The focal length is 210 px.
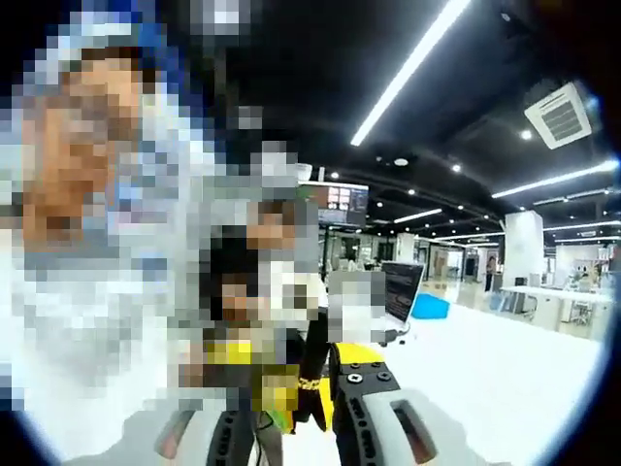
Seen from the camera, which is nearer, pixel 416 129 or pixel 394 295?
pixel 394 295

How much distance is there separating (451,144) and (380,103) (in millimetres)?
1546

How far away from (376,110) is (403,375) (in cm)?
236.9

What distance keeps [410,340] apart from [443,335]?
172 mm

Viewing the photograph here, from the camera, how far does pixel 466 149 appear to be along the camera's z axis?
7.188ft

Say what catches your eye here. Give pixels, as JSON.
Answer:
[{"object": "tube", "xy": [312, 374]}]

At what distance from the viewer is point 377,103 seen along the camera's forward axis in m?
1.701

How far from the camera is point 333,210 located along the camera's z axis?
5.291 ft

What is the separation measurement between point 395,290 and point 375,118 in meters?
2.105

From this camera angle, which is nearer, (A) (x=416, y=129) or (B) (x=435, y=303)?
(B) (x=435, y=303)

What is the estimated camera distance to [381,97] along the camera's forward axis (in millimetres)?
1599

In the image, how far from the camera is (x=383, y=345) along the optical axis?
1.753ft

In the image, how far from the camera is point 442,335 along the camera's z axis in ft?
1.927

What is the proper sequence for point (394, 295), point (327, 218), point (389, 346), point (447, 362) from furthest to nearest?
1. point (327, 218)
2. point (394, 295)
3. point (389, 346)
4. point (447, 362)

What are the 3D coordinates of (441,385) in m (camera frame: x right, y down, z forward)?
(0.311, 0.316, 0.288)

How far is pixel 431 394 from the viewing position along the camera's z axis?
0.877ft

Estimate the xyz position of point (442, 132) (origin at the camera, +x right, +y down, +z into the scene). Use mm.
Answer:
(2006, -1573, 2068)

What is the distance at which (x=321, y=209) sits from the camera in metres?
1.622
